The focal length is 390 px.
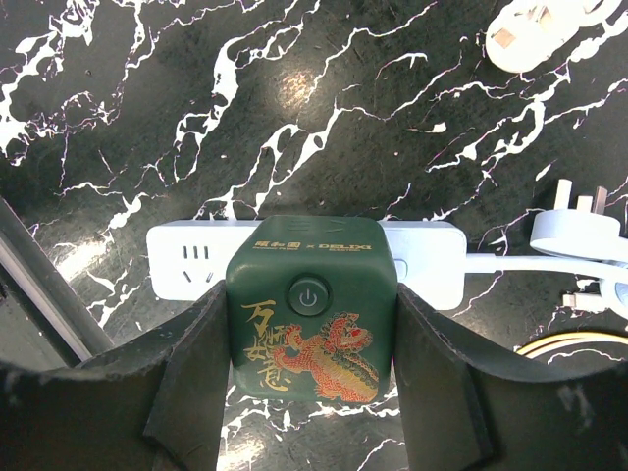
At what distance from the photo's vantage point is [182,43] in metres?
0.215

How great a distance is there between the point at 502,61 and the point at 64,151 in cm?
25.7

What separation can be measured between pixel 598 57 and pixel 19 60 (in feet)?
1.063

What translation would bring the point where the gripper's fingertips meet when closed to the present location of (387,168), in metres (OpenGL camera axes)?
(0.040, 0.059, -0.065)

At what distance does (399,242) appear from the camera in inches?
7.67

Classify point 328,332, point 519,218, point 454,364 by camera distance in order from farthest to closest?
point 519,218 → point 328,332 → point 454,364

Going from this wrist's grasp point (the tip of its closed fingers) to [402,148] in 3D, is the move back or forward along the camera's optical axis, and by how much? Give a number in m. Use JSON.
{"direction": "forward", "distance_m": 0.061}

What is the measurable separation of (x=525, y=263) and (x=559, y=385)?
0.569 feet

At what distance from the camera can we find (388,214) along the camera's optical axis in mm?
219

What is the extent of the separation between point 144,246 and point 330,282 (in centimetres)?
17.2

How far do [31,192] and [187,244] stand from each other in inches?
5.06

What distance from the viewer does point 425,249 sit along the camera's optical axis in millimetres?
193

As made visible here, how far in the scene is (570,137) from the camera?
19.6 centimetres

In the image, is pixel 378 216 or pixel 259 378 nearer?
pixel 259 378

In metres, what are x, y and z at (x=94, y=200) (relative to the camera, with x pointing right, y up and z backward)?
(-0.144, 0.025, -0.247)

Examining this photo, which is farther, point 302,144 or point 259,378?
point 302,144

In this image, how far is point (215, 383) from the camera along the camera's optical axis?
0.106 metres

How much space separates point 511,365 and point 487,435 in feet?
0.049

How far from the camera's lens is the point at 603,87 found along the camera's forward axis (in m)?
0.189

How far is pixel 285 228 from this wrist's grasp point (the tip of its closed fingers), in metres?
0.027

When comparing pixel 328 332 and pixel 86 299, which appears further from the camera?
pixel 86 299

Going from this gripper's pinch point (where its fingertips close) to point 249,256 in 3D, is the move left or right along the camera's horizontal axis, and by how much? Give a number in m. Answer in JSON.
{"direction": "left", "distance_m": 0.020}

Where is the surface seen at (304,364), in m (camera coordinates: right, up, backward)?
(-0.004, -0.042, -0.130)

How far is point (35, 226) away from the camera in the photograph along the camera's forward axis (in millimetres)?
258

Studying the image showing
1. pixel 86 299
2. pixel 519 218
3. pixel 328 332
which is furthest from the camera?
pixel 86 299

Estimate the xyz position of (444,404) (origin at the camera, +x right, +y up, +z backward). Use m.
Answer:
(0.026, -0.034, -0.078)

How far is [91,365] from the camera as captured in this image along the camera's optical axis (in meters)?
0.073
